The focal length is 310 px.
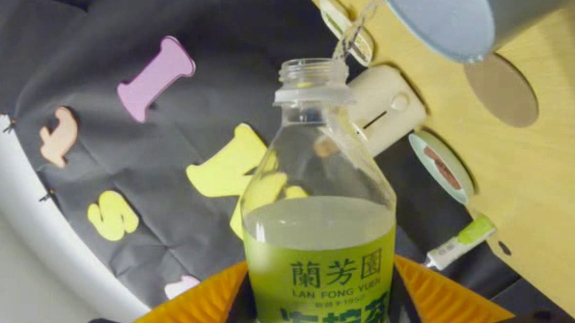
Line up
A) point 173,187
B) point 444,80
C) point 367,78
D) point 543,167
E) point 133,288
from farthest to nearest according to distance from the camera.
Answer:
1. point 133,288
2. point 173,187
3. point 367,78
4. point 444,80
5. point 543,167

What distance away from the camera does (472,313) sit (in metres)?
0.076

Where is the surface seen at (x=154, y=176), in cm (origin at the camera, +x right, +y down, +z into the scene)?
(-43.9, 6.6, 96.1)

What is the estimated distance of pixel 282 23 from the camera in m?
0.724

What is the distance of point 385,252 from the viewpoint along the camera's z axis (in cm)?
10.5

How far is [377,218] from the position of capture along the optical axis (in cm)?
10.1

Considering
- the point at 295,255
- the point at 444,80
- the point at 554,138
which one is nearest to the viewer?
the point at 295,255

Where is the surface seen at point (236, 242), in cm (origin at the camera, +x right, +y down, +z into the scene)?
(-17.0, 30.6, 98.2)

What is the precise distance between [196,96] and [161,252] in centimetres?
67.8

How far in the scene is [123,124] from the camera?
36.08 inches

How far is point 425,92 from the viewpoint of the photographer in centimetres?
45.5

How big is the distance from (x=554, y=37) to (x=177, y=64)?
0.865 meters

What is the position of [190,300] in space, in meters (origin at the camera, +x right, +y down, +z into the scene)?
(-0.037, 0.059, 0.100)

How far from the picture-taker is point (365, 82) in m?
0.479

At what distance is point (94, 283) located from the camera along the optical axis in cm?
133.4

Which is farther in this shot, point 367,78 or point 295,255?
point 367,78

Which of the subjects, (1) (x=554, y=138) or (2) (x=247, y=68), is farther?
(2) (x=247, y=68)

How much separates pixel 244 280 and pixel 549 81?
10.85 inches

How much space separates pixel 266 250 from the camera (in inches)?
4.00

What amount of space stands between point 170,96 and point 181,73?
0.086 m

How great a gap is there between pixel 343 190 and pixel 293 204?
0.057 feet

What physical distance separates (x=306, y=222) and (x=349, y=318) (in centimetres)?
4.7

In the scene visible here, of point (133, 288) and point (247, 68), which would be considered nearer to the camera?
point (247, 68)
